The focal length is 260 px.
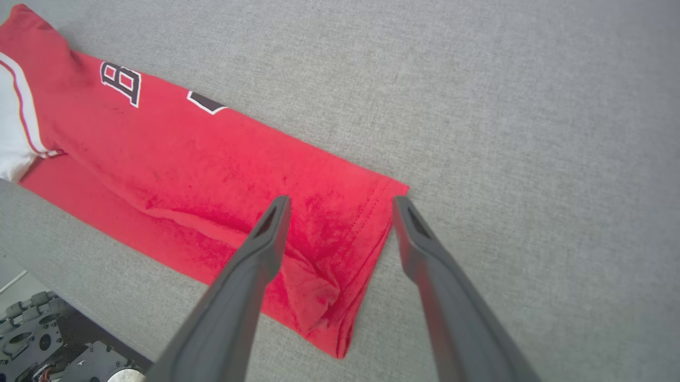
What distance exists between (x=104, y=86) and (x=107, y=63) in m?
0.024

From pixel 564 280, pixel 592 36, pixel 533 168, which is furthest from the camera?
pixel 592 36

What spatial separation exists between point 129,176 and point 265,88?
13.1cm

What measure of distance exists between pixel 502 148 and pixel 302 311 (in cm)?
17.0

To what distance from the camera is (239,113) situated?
0.199 meters

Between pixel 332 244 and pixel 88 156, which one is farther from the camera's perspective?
pixel 88 156

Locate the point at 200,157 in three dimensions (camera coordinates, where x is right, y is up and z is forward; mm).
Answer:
(-105, 23, 198)

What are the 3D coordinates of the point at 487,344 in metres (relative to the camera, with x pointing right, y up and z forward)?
(0.033, -0.035, 0.056)

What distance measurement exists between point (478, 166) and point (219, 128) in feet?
0.623

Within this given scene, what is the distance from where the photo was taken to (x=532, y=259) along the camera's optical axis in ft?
0.505

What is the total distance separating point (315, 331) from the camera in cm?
15.8

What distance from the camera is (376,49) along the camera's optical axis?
0.693ft

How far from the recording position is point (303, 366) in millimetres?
158

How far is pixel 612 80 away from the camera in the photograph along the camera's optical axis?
0.601 ft

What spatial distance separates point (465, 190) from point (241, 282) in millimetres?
150

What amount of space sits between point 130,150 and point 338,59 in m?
0.187

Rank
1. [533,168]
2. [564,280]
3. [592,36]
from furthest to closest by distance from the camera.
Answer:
[592,36]
[533,168]
[564,280]

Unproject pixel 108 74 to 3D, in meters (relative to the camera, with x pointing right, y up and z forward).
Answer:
(-0.210, 0.103, 0.231)

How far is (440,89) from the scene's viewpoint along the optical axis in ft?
0.633

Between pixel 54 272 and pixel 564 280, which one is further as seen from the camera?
pixel 54 272

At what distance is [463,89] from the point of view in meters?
0.191

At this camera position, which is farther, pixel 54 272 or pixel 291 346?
pixel 54 272

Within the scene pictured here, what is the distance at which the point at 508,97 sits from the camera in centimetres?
18.6
